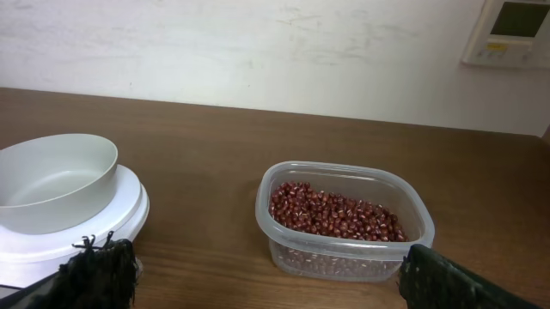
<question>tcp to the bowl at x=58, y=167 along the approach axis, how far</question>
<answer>204 millimetres.</answer>
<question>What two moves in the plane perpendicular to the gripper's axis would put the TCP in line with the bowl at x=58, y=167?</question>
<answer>Left 244 millimetres, then down 73 millimetres.</answer>
